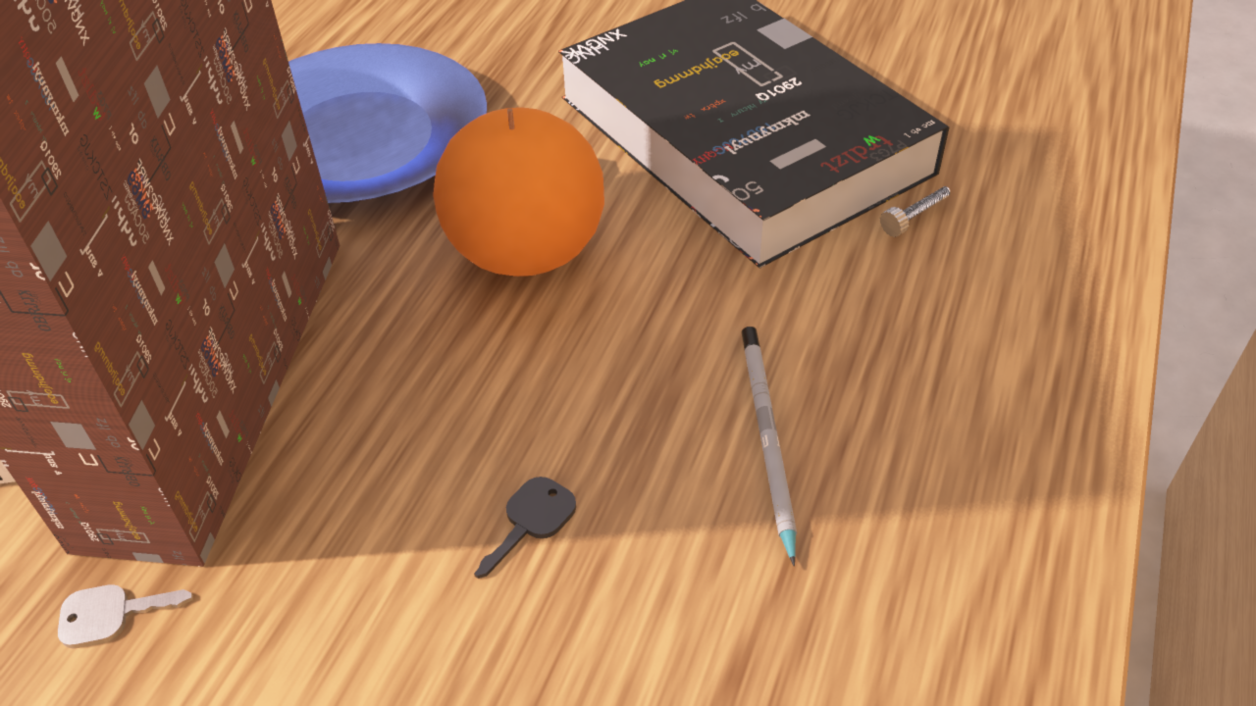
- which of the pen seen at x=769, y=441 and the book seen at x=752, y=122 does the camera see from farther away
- the book
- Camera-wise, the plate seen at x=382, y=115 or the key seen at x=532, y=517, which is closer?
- the key
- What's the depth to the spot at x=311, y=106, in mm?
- approximately 666 mm
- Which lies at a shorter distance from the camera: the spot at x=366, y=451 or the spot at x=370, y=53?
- the spot at x=366, y=451
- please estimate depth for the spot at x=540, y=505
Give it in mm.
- approximately 472 mm
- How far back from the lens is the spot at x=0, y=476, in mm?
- approximately 486 mm
